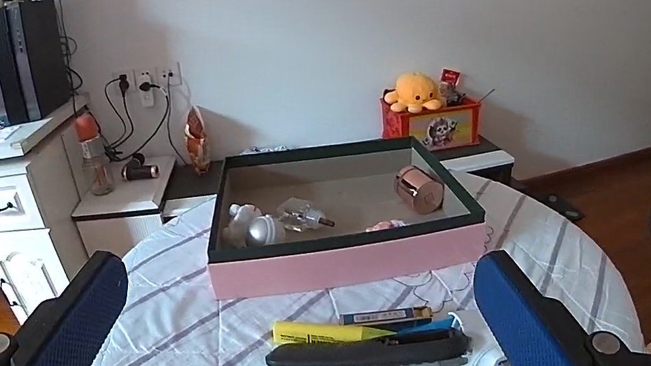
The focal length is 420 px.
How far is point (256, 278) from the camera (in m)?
0.39
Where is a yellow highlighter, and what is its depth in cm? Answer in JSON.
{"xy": [324, 333], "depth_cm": 31.3}
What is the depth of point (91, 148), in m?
1.20
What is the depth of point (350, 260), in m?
0.39
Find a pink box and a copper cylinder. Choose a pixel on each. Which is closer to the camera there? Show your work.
Pink box: pixel (341, 271), depth ≈ 39.0 cm
Copper cylinder: pixel (420, 189), depth ≈ 48.9 cm
Depths: 39.0 < 48.9
Closer to the camera: pink box
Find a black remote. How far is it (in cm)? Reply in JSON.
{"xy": [369, 356], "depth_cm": 26.5}
